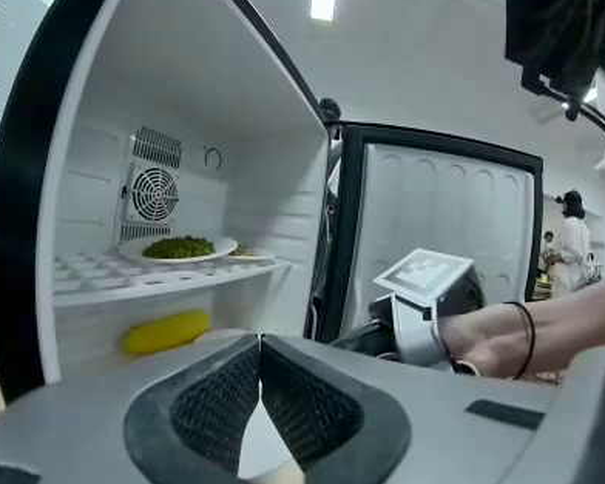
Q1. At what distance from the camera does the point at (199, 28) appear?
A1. 141 mm

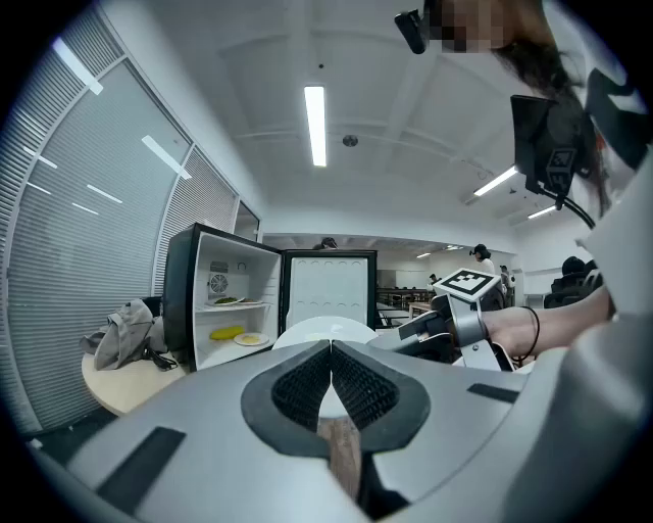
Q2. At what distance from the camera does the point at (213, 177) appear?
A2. 1531 mm

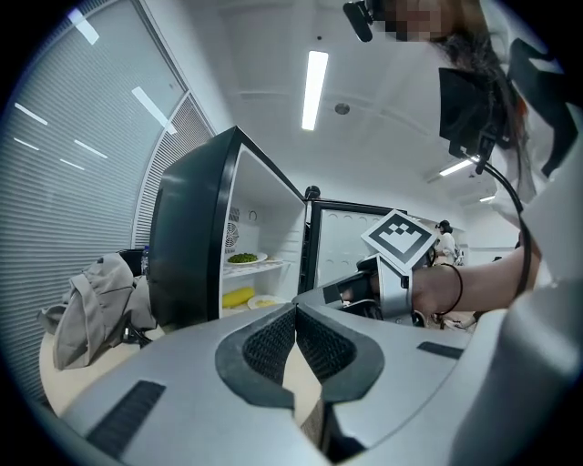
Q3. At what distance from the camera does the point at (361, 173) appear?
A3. 2887 mm

